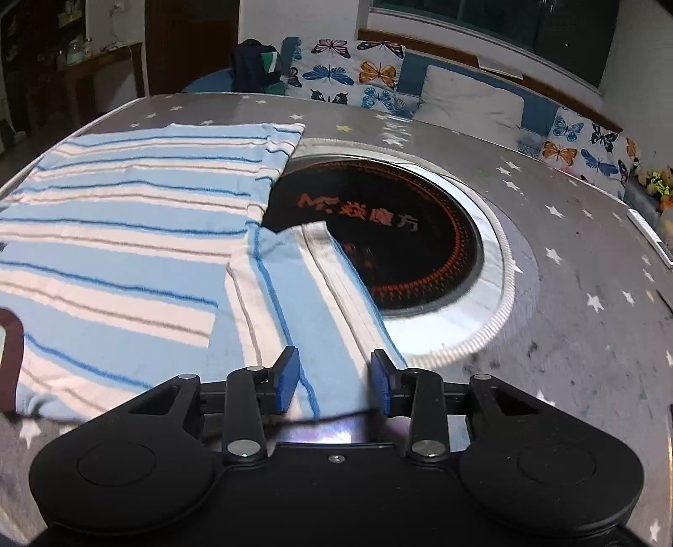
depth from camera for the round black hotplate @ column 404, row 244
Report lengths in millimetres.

260

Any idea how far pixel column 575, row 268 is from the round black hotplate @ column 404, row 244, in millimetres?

203

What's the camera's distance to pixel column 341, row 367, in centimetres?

16.6

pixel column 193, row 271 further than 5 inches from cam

Yes.

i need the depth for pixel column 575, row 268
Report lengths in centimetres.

27.1

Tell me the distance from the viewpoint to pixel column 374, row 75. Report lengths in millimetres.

1423

